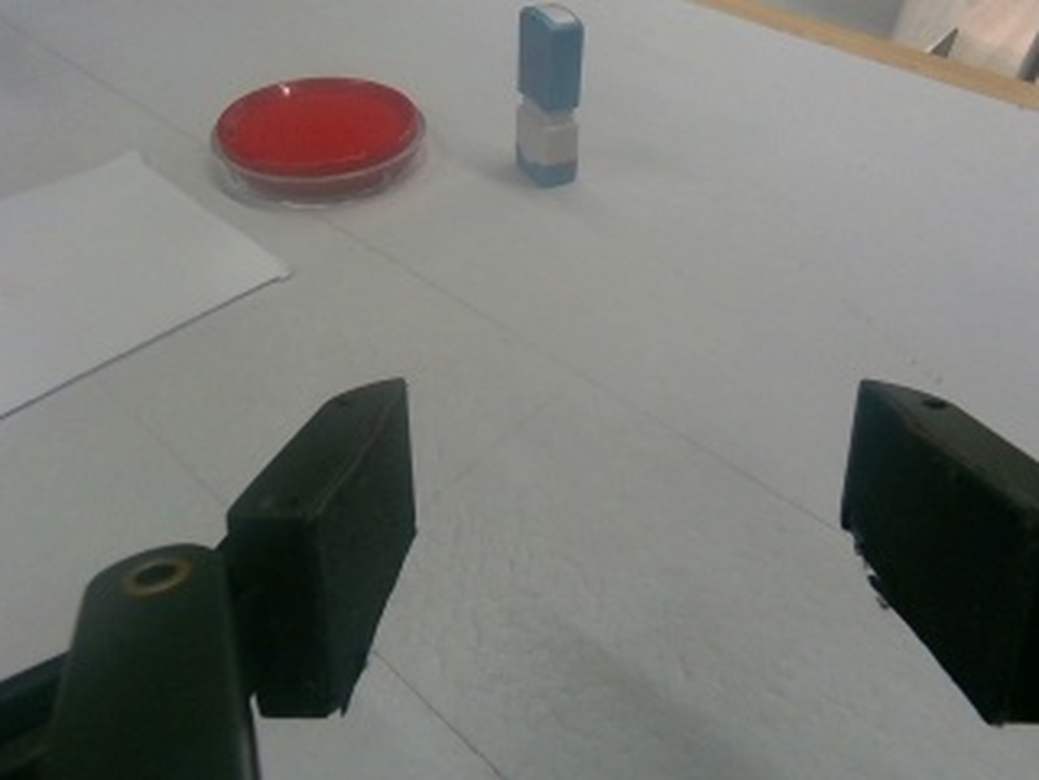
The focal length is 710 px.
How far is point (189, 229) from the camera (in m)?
0.24
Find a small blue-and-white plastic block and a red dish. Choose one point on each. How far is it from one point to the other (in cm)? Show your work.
Small blue-and-white plastic block: pixel (547, 160), depth: about 26.6 cm
Red dish: pixel (316, 138), depth: about 26.8 cm
Difference across the image: about 8.9 cm
Depth difference = 26.8 - 26.6 = 0.2 cm
Straight-line distance = sqrt(difference across the image^2 + depth difference^2) = sqrt(8.9^2 + 0.2^2) = 8.9 cm
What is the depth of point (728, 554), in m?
0.17
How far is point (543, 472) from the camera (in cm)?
18.1
